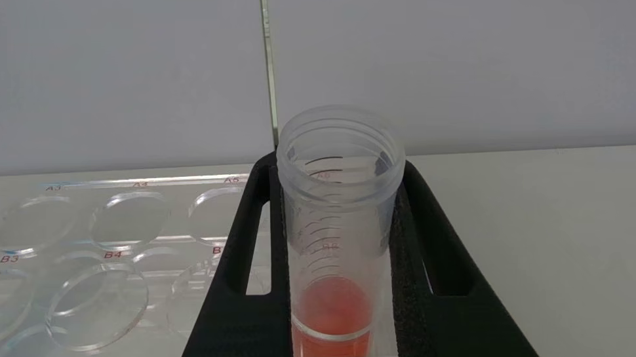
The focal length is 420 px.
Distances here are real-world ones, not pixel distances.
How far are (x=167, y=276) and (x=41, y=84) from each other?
0.15m

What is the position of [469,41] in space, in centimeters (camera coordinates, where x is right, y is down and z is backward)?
(9.4, -8.5, -26.7)

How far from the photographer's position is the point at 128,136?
0.29 meters

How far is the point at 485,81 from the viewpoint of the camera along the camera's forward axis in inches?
11.27

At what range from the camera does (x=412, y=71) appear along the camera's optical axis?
0.912ft

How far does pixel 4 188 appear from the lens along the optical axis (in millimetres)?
292

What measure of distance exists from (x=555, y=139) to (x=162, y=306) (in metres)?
0.29

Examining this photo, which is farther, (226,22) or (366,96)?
(366,96)

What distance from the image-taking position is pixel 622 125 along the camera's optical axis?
1.029 ft

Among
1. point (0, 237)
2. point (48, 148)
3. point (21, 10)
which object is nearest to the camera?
point (21, 10)

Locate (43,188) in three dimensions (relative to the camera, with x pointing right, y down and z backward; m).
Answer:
(-0.195, 0.007, -0.289)

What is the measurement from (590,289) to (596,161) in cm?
11.9

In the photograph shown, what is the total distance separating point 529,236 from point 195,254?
21.3 cm

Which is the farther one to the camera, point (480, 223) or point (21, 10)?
point (480, 223)

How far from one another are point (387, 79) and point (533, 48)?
93mm

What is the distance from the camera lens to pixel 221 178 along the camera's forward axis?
31.1 cm

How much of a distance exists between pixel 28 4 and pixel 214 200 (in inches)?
6.31

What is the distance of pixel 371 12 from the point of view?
0.25 meters

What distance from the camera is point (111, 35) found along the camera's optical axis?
0.24 metres

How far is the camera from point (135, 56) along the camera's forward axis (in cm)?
25.4

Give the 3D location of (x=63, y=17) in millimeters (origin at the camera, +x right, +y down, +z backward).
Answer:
(-148, -94, -236)

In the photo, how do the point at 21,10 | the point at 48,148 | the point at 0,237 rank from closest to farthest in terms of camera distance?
1. the point at 21,10
2. the point at 0,237
3. the point at 48,148
